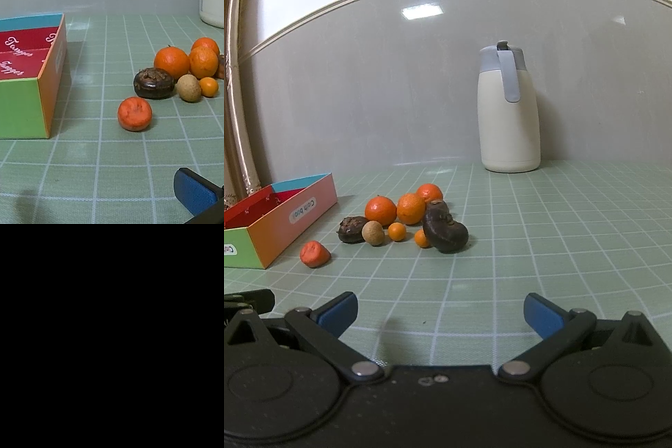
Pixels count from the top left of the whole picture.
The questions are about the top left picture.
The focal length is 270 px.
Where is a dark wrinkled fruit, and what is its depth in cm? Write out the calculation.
Pixel: (152, 83)
Endpoints: (133, 79), (174, 88)
Apparent size = sqrt((174 - 133)**2 + (88 - 79)**2) = 42 px
True size ~ 4.3 cm
Distance = focal length * true size / apparent size = 270 * 4.3 / 42 = 27.6 cm
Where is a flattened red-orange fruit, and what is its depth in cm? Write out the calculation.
Pixel: (134, 113)
Endpoints: (117, 114), (152, 114)
Apparent size = 152 - 117 = 35 px
True size ~ 3.0 cm
Distance = focal length * true size / apparent size = 270 * 3.0 / 35 = 23.1 cm
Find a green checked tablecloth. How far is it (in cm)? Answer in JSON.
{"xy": [87, 155], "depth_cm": 20.3}
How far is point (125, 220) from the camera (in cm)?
14.9
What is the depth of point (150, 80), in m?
0.264
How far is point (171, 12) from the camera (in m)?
0.594
